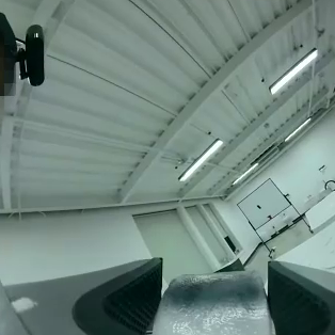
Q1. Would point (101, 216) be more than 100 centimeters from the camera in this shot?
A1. yep

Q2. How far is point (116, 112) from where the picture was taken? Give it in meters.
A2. 2.029 meters

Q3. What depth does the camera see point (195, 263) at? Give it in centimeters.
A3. 368.7 centimeters

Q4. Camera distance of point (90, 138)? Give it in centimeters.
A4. 212.0 centimeters

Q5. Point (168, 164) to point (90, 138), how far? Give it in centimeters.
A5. 166.5 centimeters

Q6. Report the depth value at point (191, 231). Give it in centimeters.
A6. 430.6 centimeters

